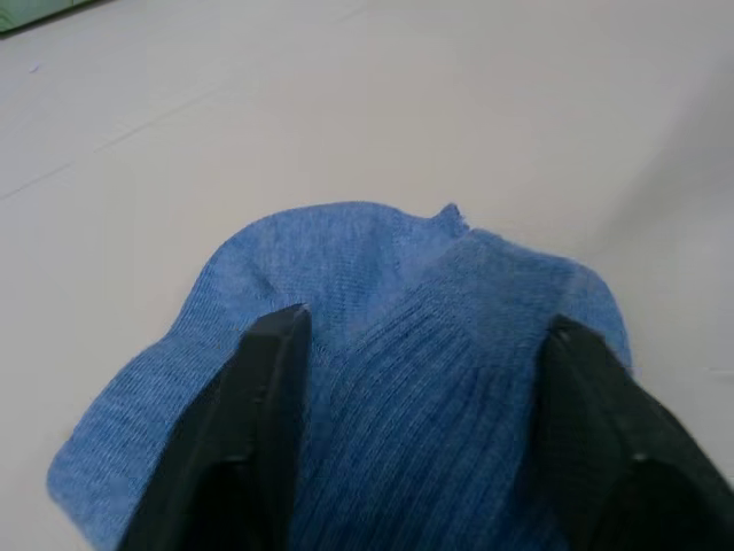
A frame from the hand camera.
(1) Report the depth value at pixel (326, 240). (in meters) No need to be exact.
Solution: roughly 0.12 m
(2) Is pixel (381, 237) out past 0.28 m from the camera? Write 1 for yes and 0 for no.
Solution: 0
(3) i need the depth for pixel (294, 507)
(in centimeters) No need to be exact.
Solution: roughly 8 cm
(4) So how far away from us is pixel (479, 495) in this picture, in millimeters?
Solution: roughly 75 mm
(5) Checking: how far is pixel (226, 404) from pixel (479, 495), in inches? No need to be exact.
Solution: roughly 2 in
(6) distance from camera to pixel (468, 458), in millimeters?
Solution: roughly 78 mm
